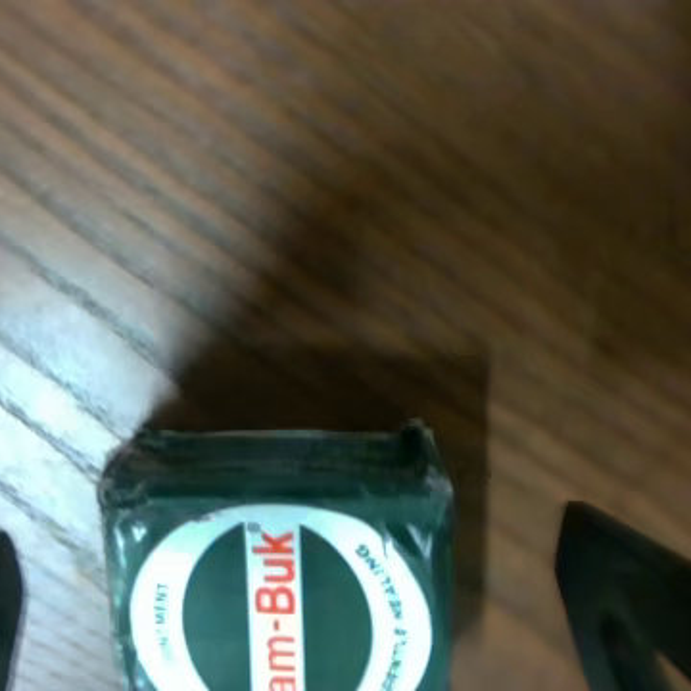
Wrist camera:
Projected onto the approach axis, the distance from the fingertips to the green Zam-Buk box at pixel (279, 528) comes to 0.013 metres.
